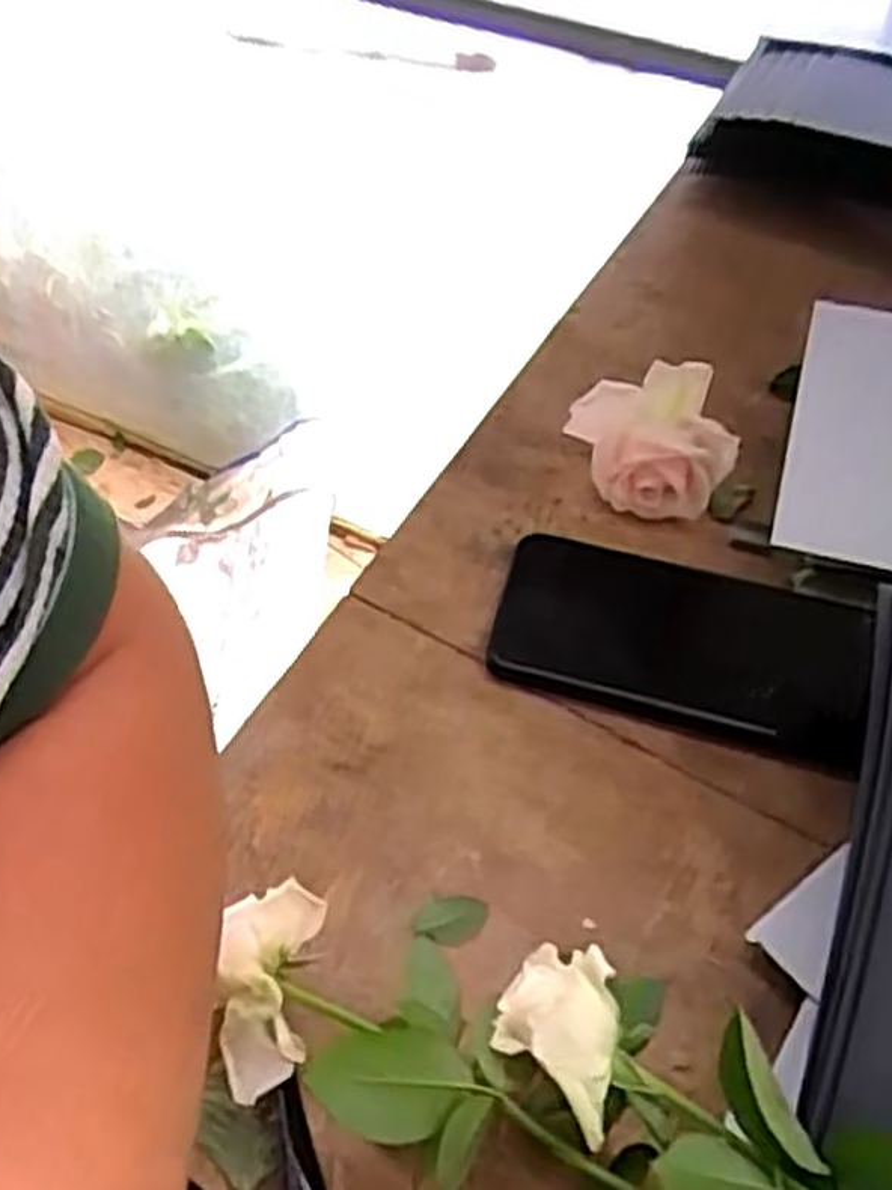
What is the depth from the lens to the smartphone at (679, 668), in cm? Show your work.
Edges: (498, 599), (867, 693)
Physical size across the view ≈ 15.5 cm
Apparent size = sqrt((867 - 498)^2 + (693 - 599)^2) = 381 px
Focal length ≈ 1120 px
Depth = focal length * physical size / apparent size = 1120 * 15.5 / 381 = 45.6 cm
